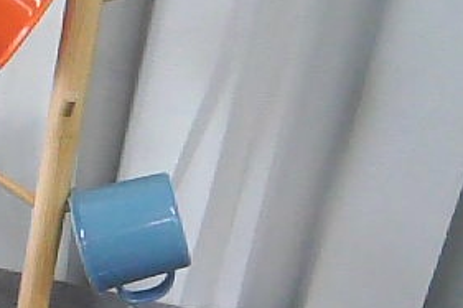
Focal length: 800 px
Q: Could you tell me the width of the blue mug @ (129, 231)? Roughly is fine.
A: 7 cm
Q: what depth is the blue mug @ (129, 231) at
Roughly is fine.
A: 51 cm
